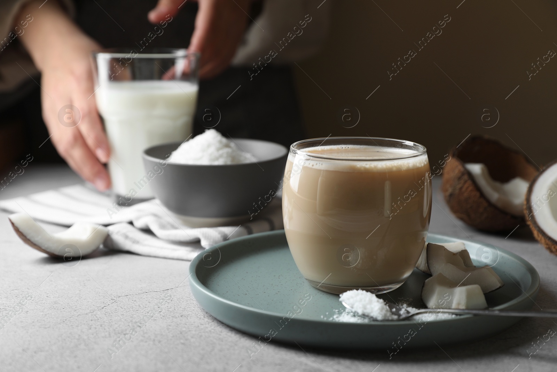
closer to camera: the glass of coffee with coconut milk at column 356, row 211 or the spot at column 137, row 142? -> the glass of coffee with coconut milk at column 356, row 211
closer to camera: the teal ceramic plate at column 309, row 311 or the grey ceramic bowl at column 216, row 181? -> the teal ceramic plate
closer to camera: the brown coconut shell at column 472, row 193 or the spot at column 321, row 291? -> the spot at column 321, row 291
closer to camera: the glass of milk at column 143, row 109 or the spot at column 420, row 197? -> the spot at column 420, row 197
